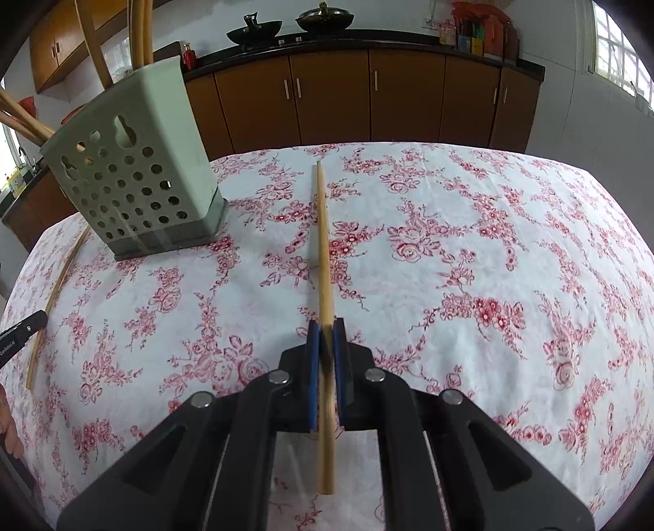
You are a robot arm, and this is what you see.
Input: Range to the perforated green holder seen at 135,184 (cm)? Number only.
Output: 13.1
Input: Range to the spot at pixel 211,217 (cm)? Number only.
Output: 18.0
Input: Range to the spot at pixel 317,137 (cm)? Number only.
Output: 121.0
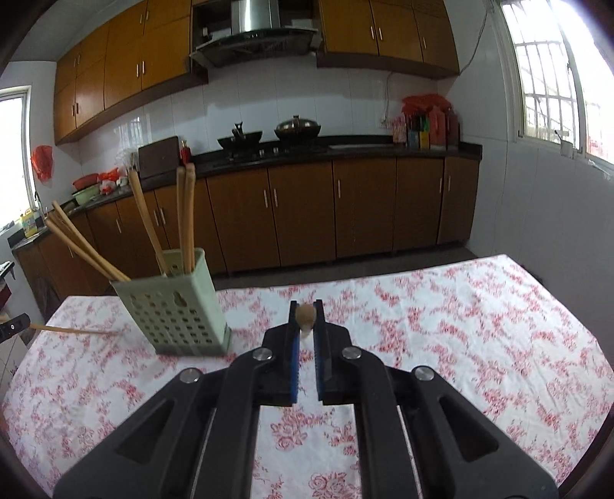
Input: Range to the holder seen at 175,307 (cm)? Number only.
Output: 24.4
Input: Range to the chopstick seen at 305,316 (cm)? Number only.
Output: 11.2
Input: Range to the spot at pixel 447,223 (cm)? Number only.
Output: 152.5
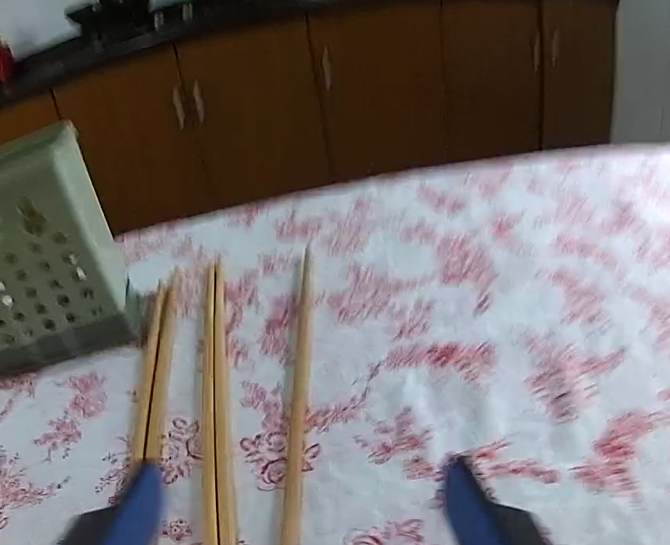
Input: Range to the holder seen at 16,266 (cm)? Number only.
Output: 25.0
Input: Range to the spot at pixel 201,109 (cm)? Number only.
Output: 131.1
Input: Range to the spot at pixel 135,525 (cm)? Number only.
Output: 9.0
